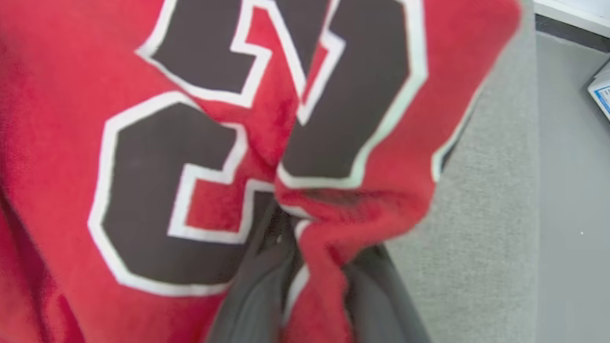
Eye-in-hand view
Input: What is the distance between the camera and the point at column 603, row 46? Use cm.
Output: Around 75.0 centimeters.
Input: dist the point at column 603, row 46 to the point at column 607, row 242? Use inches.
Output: Around 15.6 inches.
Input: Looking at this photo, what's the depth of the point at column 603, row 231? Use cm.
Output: Around 65.2 centimeters.
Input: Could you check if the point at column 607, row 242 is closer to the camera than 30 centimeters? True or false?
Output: False.
